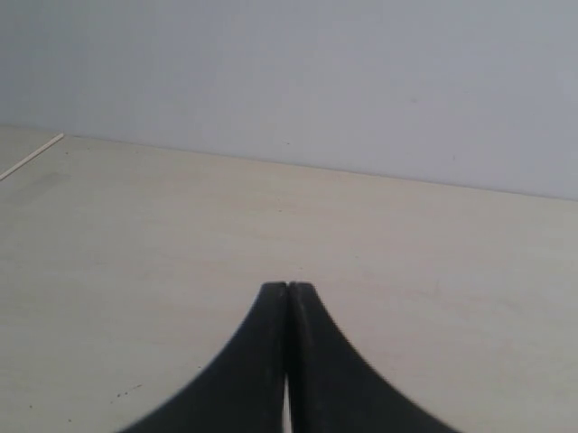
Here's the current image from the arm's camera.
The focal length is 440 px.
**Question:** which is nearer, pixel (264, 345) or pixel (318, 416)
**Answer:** Pixel (318, 416).

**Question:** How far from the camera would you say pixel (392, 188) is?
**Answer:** 24.5 inches.

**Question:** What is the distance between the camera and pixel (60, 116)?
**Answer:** 25.9 inches.

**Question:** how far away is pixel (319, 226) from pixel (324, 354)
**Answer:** 17.3 inches.

